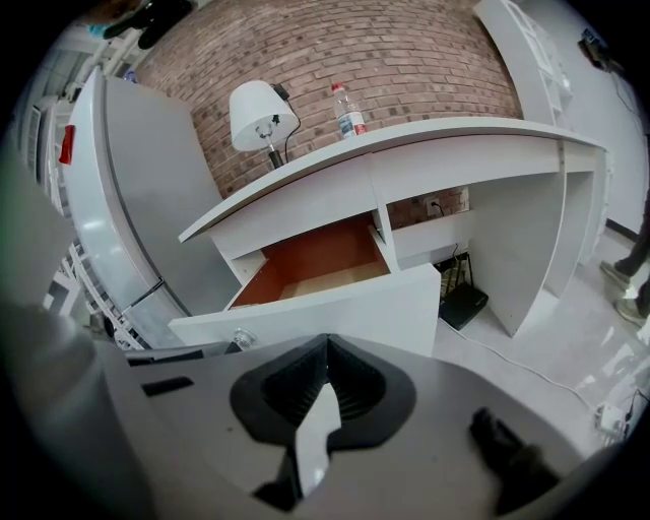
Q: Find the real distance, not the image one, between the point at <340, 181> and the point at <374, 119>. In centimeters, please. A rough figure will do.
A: 72
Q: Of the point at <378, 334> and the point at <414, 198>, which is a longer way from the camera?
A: point at <414, 198>
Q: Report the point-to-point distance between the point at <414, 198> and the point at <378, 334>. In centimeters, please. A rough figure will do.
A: 85
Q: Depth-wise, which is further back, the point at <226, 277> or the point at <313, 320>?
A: point at <226, 277>
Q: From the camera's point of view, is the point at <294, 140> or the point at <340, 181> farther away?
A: point at <294, 140>
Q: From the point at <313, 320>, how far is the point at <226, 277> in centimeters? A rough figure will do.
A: 65
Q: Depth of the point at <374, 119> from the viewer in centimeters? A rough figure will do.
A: 58
